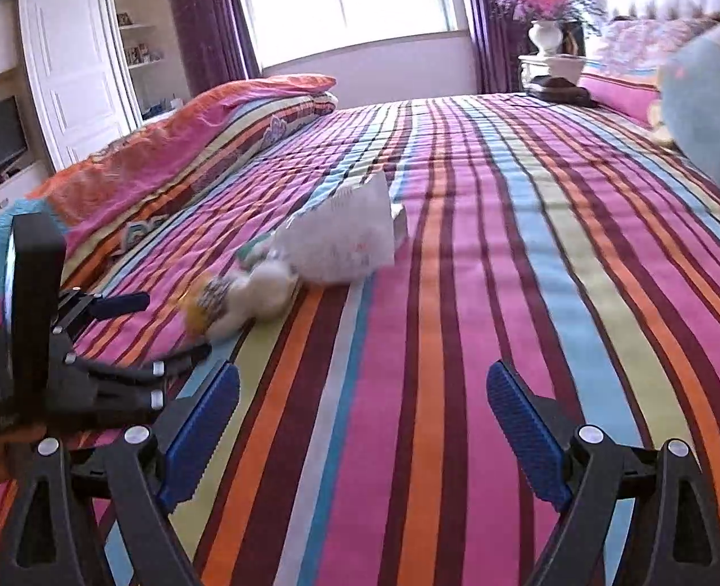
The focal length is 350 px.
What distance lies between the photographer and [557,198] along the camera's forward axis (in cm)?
34.8

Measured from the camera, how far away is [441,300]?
0.856 ft

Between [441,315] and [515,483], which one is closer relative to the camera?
[515,483]

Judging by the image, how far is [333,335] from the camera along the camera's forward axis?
255 mm

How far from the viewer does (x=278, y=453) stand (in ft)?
0.607

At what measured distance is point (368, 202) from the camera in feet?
0.959

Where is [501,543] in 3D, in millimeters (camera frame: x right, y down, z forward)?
(63, 115, 119)

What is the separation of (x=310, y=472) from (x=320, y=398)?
0.168ft

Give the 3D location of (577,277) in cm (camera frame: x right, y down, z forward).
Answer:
(17.5, -1.0, 24.2)

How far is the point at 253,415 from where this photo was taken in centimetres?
21.0

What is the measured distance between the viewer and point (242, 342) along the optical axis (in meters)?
0.270

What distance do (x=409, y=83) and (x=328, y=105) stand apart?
134.6 cm

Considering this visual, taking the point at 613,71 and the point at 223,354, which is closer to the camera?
the point at 223,354

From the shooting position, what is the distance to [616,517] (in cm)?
10.5

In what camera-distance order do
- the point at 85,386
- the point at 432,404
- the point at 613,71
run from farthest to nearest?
the point at 613,71 > the point at 432,404 > the point at 85,386

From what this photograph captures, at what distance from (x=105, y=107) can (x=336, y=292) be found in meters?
2.419

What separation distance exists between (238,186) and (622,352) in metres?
0.649
